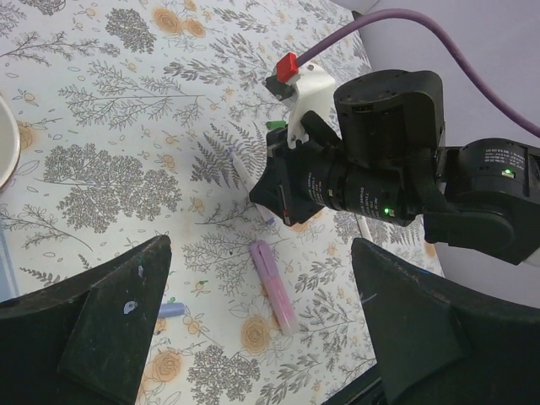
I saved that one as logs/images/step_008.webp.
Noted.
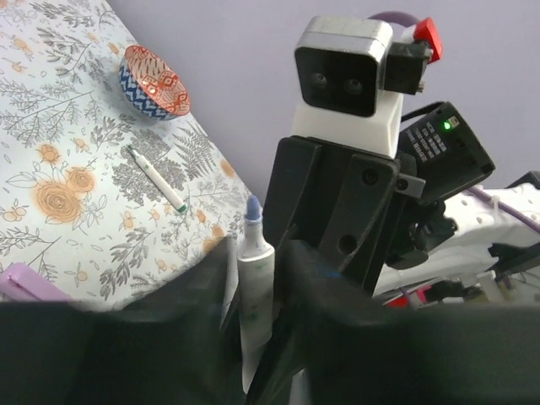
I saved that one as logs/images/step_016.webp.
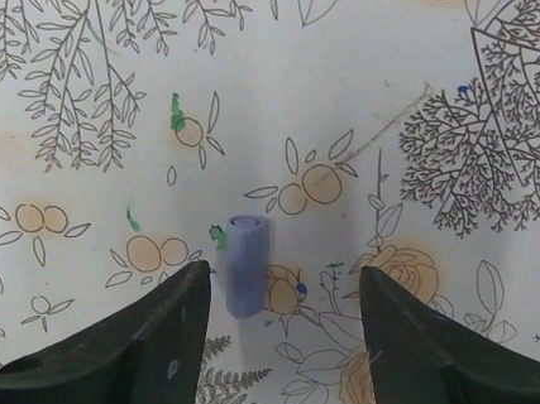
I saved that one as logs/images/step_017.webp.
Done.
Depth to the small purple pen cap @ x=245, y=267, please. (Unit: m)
0.158
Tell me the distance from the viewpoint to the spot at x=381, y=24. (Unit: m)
0.133
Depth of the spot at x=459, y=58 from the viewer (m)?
0.135
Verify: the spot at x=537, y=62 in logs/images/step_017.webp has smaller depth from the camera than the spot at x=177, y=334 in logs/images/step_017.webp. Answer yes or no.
No
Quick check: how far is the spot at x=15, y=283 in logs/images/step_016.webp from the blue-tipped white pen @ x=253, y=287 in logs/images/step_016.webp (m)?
0.221
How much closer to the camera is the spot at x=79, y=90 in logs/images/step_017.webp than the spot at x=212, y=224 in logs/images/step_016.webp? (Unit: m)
0.374
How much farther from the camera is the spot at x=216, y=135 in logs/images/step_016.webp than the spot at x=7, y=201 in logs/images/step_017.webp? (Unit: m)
0.541
